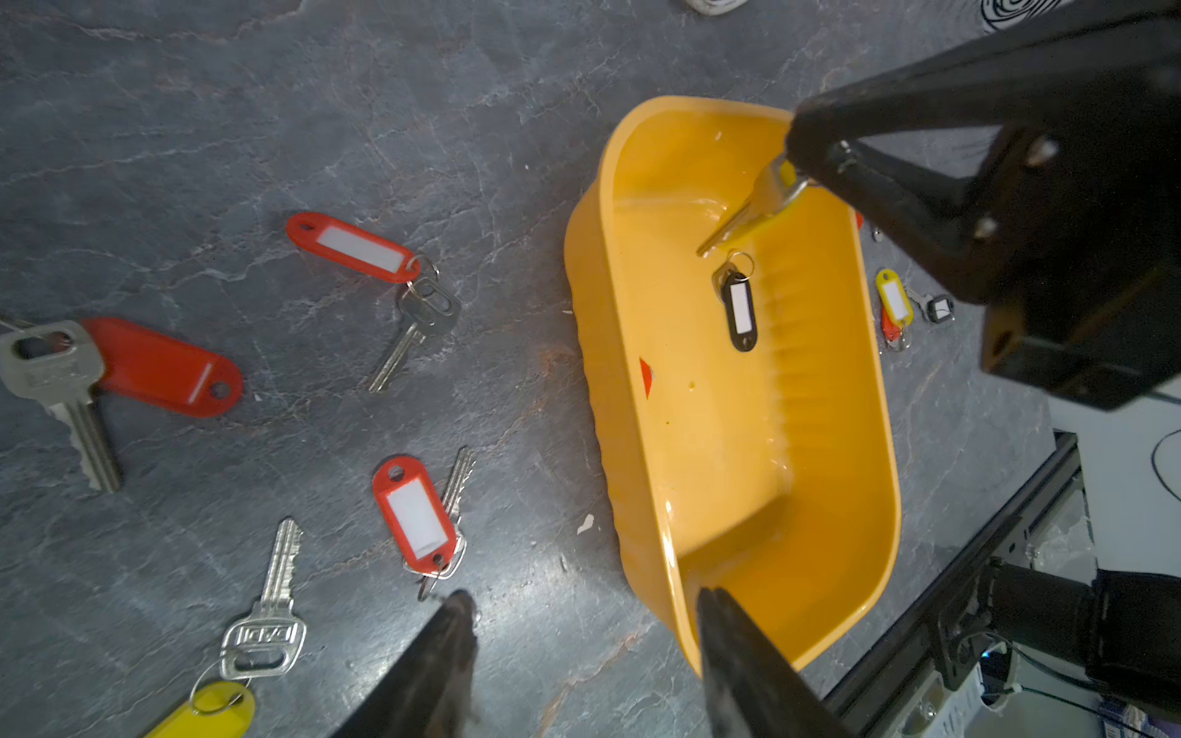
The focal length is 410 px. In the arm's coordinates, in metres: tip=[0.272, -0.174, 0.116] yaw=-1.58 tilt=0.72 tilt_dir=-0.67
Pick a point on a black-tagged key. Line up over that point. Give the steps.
Black-tagged key: pixel (740, 313)
Spot straight below the gripper: (475, 505)
Gap right in the image ~ 0.166 m
Gap up in the image ~ 0.098 m
Image right, in the arm's axes = (cos(yaw), sin(yaw)) = (cos(-1.58), sin(-1.58)) = (-0.009, -1.000)
Image up, in the arm's axes = (-sin(yaw), cos(yaw)) = (1.000, -0.009)
Move = gap right * image right + gap up * image up = 0.166 * (-0.009, -1.000) + 0.098 * (1.000, -0.009) = (0.097, -0.167) m
Goal = tip + move = (0.272, -0.174) + (0.097, -0.167) = (0.369, -0.341) m
Length of the move = sqrt(0.097**2 + (-0.167)**2) = 0.193 m
Already lined up (within 0.02 m)? 0.193 >= 0.02, so no
